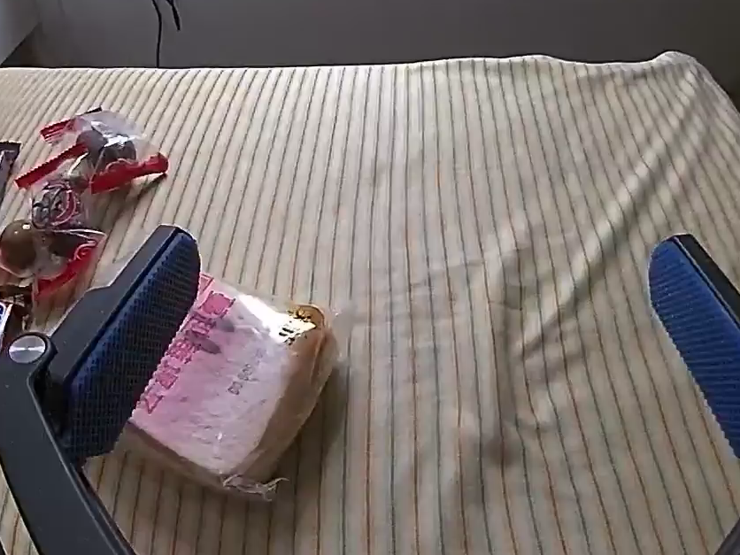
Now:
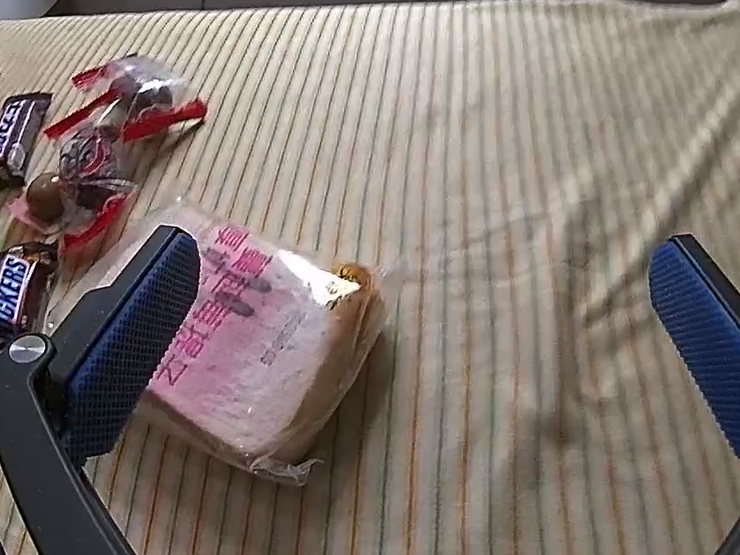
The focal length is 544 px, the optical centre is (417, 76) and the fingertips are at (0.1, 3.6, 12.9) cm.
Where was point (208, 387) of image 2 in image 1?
[181, 416]
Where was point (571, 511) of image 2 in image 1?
[516, 524]
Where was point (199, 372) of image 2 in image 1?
[173, 402]
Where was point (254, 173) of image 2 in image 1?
[214, 224]
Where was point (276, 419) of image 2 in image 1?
[244, 443]
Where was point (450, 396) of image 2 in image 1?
[400, 424]
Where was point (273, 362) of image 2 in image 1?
[240, 392]
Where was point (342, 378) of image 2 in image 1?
[301, 408]
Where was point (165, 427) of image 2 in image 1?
[141, 453]
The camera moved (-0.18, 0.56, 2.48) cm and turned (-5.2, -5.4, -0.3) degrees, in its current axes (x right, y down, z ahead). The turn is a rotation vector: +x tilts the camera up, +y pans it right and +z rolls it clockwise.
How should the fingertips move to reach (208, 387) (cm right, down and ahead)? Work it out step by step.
Same point in image 1: (181, 416)
Lens distortion: too large to triangulate
Depth ~ 15.0 cm
Right of the camera ~ -7.0 cm
Down from the camera ~ 10.4 cm
Offset = (right, down, depth) - fingertips = (-7.0, 10.4, 15.0) - (0.1, 3.6, 12.9) = (-7.1, 6.8, 2.1) cm
Between the fingers? no
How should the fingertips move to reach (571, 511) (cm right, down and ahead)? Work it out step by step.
Same point in image 1: (516, 524)
Lens distortion: too large to triangulate
Depth ~ 13.7 cm
Right of the camera ~ 5.3 cm
Down from the camera ~ 15.0 cm
Offset = (right, down, depth) - fingertips = (5.3, 15.0, 13.7) - (0.1, 3.6, 12.9) = (5.2, 11.4, 0.8) cm
Between the fingers? no
